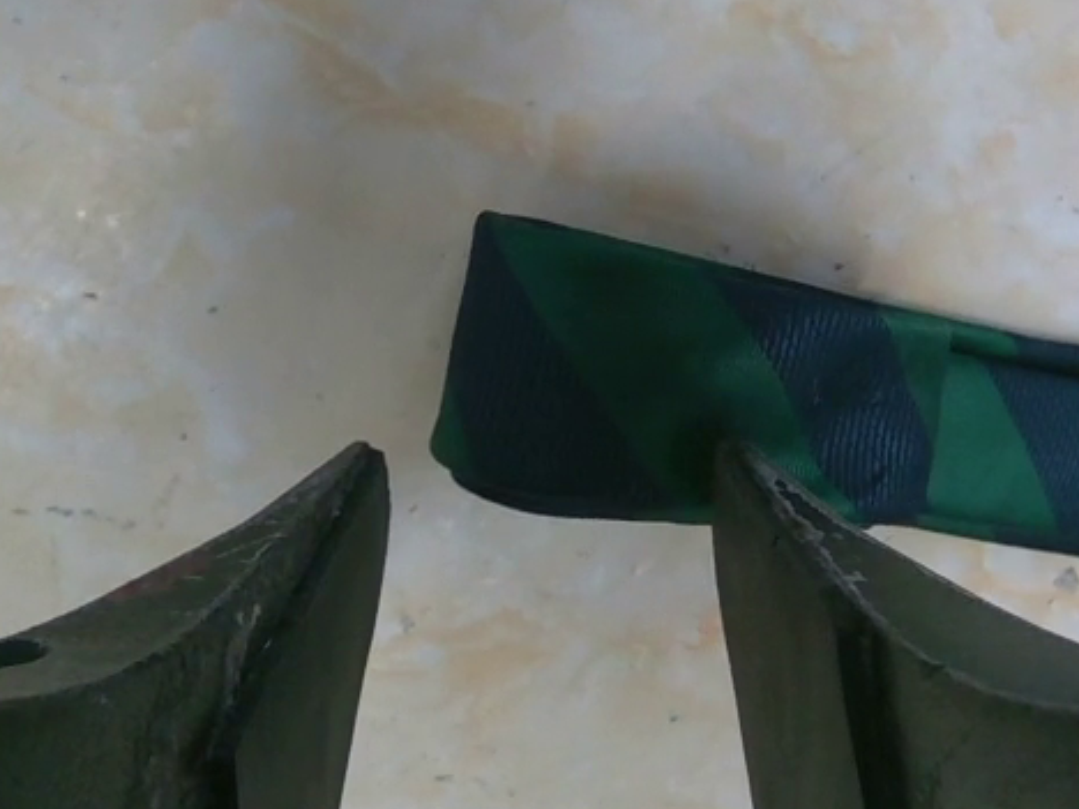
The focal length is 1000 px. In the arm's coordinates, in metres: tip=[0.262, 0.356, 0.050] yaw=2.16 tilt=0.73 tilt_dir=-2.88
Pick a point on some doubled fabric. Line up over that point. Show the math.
Doubled fabric: pixel (644, 353)
Spot straight below the gripper: (534, 444)
Offset right in the image ~ 0.018 m
Offset up in the image ~ 0.013 m
Image right, in the arm's axes = (cos(yaw), sin(yaw)) = (cos(2.16), sin(2.16)) = (-0.556, 0.831)
Image up, in the arm's axes = (-sin(yaw), cos(yaw)) = (-0.831, -0.556)
Move = offset right * image right + offset up * image up = 0.018 * (-0.556, 0.831) + 0.013 * (-0.831, -0.556) = (-0.021, 0.008) m
New position = tip + move = (0.262, 0.356) + (-0.021, 0.008) = (0.241, 0.364) m
Distance to move = sqrt((-0.021)**2 + 0.008**2) = 0.022 m
Already lined up (within 0.02 m)? 0.022 >= 0.02, so no
